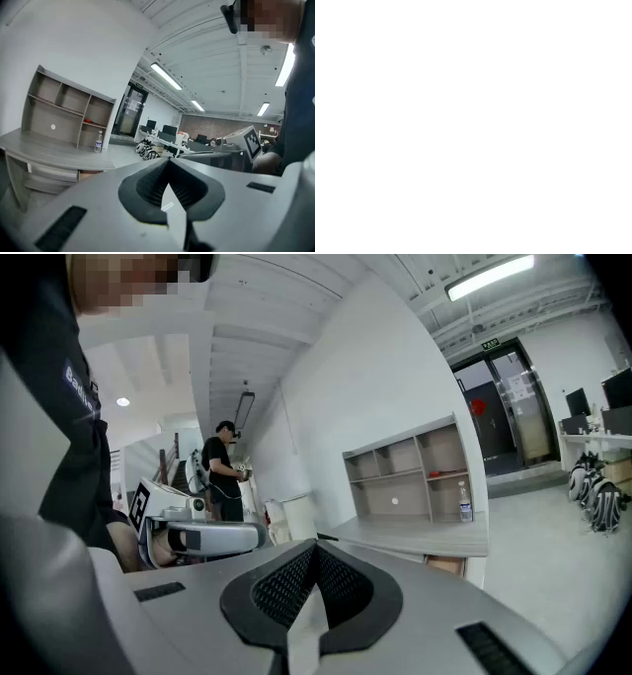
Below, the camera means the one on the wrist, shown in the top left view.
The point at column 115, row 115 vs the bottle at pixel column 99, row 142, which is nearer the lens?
The bottle at pixel column 99, row 142

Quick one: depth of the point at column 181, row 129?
Approximately 541.9 cm

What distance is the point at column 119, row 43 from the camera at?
Approximately 78.4 cm

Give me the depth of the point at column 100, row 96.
Approximately 77.9 cm

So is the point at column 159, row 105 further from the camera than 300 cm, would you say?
Yes

